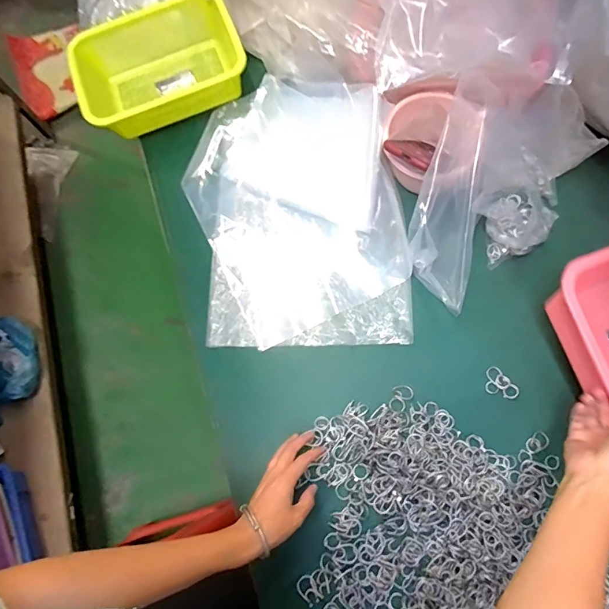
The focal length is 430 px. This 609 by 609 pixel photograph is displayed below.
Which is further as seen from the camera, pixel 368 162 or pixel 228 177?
pixel 228 177

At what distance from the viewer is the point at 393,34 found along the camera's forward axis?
609mm

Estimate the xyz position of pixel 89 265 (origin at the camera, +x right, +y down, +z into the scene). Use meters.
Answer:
(-0.772, -0.132, 1.670)

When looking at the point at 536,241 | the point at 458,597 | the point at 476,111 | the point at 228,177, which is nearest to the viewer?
the point at 458,597

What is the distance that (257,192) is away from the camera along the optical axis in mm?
723

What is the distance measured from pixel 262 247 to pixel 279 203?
0.079 meters

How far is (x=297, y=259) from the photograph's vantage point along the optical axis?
0.694 metres

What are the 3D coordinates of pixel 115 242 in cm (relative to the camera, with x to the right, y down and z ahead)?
(-68.4, -21.9, 168.4)

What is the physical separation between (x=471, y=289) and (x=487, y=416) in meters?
0.192

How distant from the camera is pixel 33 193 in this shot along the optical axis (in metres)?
1.679

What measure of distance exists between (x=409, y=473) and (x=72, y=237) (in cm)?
160.8

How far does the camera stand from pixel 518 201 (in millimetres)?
635

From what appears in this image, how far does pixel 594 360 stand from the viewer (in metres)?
0.451

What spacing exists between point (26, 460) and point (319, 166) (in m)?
1.093

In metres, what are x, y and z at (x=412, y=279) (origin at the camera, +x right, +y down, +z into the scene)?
(0.165, -0.036, 0.636)

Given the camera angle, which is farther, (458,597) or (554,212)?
(554,212)

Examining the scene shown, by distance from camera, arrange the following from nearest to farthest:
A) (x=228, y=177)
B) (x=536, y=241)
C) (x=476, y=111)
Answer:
(x=476, y=111)
(x=536, y=241)
(x=228, y=177)

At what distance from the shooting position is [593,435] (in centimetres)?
43.3

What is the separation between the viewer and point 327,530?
1.761ft

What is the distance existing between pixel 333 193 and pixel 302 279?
146 mm

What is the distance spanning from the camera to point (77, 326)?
1565mm

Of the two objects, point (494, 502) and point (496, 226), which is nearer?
point (494, 502)

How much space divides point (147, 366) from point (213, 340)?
33.13 inches
